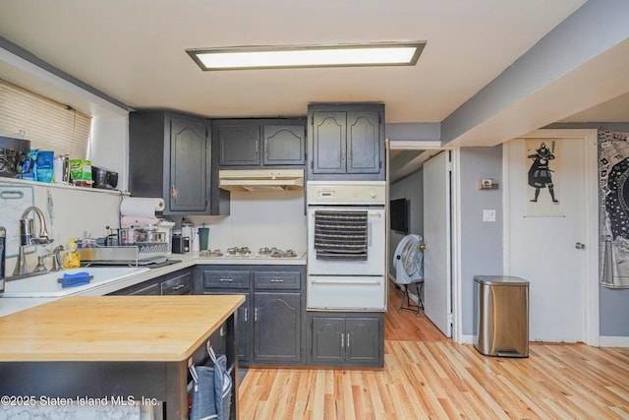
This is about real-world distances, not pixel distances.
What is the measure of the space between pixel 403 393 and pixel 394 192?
4414 millimetres

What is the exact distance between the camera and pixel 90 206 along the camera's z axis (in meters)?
2.50

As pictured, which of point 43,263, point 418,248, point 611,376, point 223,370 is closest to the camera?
point 223,370

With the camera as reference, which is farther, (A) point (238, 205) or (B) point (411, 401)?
(A) point (238, 205)

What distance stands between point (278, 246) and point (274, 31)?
211 centimetres

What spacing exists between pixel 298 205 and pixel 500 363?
2.30 m

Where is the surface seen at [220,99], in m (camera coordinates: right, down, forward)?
(-0.76, -0.89, 2.60)

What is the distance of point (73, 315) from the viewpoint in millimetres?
1188

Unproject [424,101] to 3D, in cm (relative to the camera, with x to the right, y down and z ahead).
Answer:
(89, -88, 262)

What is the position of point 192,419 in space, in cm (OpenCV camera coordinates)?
(-37, 64, 98)

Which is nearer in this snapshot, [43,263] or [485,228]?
[43,263]

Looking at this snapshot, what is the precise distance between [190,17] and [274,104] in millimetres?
1212

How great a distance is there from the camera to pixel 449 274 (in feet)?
10.8

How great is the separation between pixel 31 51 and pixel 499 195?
12.5 feet

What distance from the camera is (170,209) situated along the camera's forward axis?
2822mm

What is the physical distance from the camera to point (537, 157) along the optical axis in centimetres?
318

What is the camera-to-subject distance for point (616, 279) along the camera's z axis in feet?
9.97

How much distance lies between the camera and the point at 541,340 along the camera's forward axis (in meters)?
3.16

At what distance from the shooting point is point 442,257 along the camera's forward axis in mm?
3416

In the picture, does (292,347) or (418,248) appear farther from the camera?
(418,248)

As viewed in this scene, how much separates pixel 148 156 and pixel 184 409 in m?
2.40

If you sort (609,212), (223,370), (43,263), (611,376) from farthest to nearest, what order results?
(609,212) → (611,376) → (43,263) → (223,370)

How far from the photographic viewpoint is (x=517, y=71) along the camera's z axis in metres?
1.91
